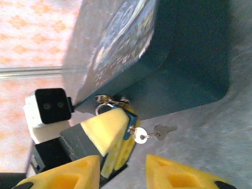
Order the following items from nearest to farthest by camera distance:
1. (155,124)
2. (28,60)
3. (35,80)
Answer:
(155,124) < (28,60) < (35,80)

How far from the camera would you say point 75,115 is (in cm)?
64.0

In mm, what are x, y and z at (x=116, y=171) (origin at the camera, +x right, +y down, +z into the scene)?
(-11, 83, 187)

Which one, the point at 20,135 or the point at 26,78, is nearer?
the point at 20,135

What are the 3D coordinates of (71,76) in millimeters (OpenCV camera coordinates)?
(-208, -70, 667)

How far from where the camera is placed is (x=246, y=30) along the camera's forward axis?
16.3cm

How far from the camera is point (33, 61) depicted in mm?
749

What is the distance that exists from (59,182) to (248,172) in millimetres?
189

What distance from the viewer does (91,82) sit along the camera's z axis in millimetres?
191

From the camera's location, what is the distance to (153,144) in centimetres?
29.9

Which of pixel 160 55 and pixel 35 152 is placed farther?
pixel 35 152

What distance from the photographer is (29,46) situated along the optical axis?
65.5 cm

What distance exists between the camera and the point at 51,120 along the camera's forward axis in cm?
19.2

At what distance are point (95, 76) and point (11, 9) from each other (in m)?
0.482

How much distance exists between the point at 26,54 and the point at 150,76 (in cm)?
71.8

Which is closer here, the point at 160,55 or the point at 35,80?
the point at 160,55

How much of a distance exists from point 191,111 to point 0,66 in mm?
790

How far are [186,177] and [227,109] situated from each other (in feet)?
0.469

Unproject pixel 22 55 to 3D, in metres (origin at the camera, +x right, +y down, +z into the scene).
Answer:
(-0.415, -0.157, 0.687)

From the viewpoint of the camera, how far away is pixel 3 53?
64.8 cm

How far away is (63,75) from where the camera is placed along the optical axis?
787 millimetres

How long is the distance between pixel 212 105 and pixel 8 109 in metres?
0.773

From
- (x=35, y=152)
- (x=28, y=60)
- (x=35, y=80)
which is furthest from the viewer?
(x=35, y=80)
